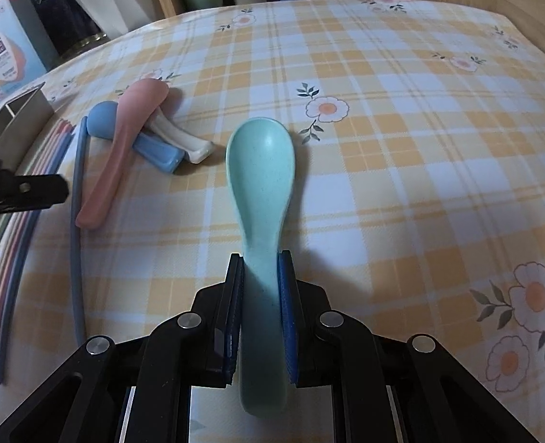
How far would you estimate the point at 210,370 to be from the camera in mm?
65

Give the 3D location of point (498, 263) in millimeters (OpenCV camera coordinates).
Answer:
(114, 24, 117)

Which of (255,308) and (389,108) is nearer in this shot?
(255,308)

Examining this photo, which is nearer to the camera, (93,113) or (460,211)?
(460,211)

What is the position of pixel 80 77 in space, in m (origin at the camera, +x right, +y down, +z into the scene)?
(-0.273, -0.199, 0.319)

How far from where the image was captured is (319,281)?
129mm

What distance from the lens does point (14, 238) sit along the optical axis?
0.17 m

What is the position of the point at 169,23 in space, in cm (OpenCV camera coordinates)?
(-14.9, -28.4, 34.1)

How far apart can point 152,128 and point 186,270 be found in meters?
0.12

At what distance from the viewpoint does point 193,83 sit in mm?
238

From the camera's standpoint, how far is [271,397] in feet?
0.32

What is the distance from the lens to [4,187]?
0.10 metres

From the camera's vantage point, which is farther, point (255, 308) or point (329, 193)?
point (329, 193)

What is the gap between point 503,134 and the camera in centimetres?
16.0

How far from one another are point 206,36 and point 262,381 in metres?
0.36

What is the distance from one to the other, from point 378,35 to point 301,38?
8.4cm

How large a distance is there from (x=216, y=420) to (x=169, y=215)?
0.11 m

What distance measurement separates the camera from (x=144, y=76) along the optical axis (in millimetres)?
268

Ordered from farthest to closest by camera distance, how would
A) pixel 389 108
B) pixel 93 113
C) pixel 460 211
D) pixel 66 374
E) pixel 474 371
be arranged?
pixel 93 113, pixel 389 108, pixel 460 211, pixel 474 371, pixel 66 374

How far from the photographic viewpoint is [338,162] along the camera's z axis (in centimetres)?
16.5

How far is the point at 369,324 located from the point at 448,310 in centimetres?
3.7

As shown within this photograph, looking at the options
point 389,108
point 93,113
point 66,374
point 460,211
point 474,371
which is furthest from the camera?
point 93,113

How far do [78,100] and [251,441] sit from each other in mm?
363
